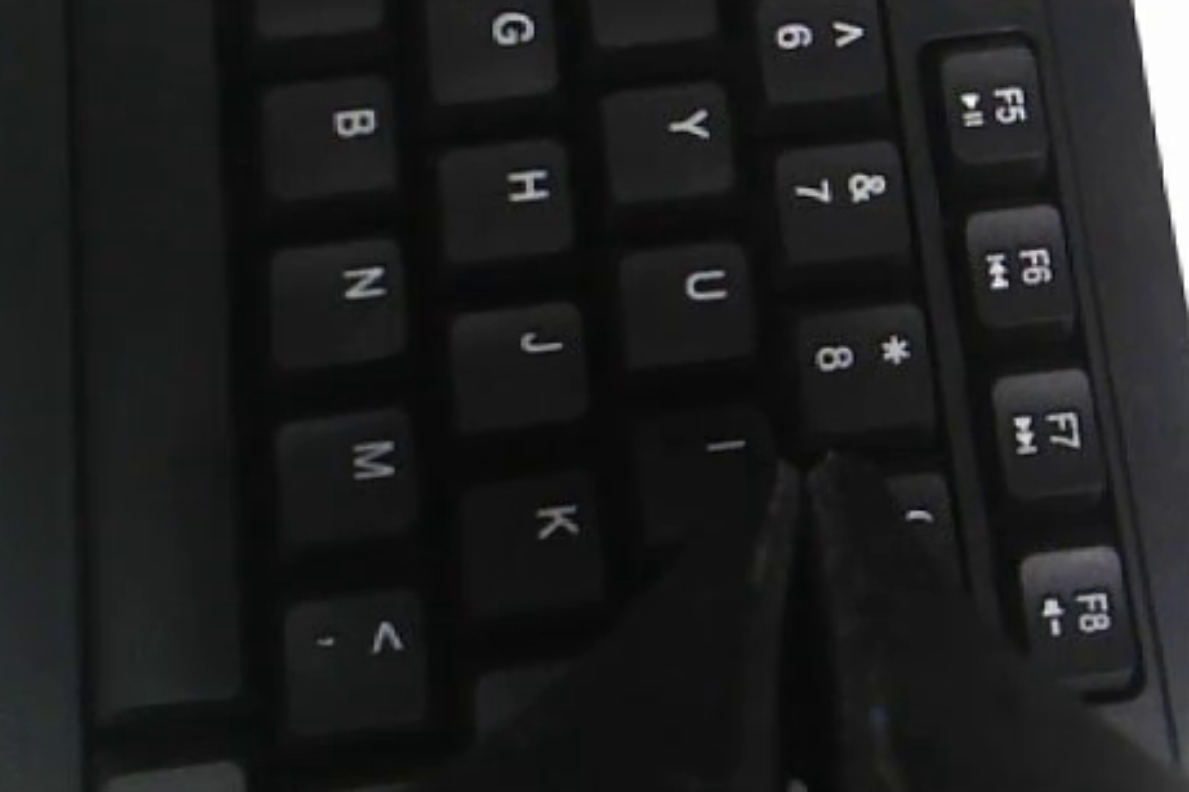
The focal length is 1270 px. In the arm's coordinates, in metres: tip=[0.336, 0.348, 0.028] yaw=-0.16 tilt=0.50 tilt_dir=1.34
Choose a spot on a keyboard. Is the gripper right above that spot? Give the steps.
Keyboard: pixel (517, 181)
Where the gripper would land: (789, 595)
Offset right in the image ≈ -0.032 m
Offset up in the image ≈ 0.046 m
Image right, in the arm's axes = (cos(yaw), sin(yaw)) = (cos(-0.16), sin(-0.16)) = (0.987, -0.159)
Image up, in the arm's axes = (-sin(yaw), cos(yaw)) = (0.159, 0.987)
Move = offset right × image right + offset up × image up = -0.032 × (0.987, -0.159) + 0.046 × (0.159, 0.987) = (-0.024, 0.050) m
New position = tip + move = (0.336, 0.348) + (-0.024, 0.050) = (0.312, 0.398) m
Distance to move = √((-0.024)² + 0.050²) = 0.055 m
Lined up (within 0.02 m)? 0.055 ≥ 0.02, so no
